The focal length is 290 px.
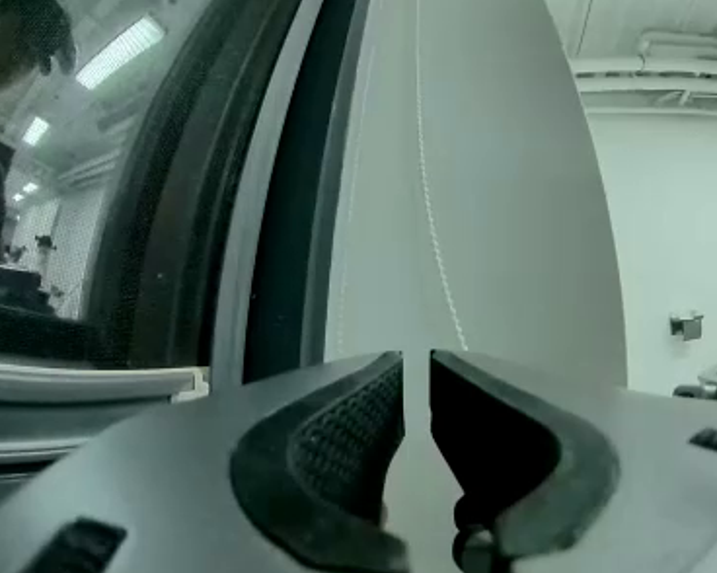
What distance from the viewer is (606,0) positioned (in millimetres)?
847

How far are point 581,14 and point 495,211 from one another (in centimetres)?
227.9

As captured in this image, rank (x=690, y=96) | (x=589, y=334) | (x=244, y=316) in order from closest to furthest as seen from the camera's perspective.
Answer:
(x=589, y=334) < (x=244, y=316) < (x=690, y=96)

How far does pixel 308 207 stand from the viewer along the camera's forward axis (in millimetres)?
238

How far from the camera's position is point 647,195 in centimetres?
131.7

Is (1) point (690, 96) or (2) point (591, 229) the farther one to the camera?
(1) point (690, 96)

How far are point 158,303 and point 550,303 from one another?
0.266m

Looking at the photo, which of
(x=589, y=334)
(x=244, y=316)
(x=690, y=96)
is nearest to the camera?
(x=589, y=334)

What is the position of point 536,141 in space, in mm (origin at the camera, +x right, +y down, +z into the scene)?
(147, -117, 193)

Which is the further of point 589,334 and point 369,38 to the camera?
point 369,38

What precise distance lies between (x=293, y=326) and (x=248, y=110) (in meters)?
0.177

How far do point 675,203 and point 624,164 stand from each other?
1.510 ft

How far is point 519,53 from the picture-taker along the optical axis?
203 mm

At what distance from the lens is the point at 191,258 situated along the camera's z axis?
0.668ft

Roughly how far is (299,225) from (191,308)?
0.331 ft

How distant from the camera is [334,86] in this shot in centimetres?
24.8

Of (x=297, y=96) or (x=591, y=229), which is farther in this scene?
(x=297, y=96)

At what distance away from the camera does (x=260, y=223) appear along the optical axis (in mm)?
232

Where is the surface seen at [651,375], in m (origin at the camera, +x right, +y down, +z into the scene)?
(1.709, 0.675, 1.286)

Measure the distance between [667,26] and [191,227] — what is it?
2794mm

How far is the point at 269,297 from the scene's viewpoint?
0.242 m

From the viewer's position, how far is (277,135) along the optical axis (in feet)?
0.772

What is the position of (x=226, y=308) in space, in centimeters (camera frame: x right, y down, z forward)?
(-9.2, 1.8, 21.0)
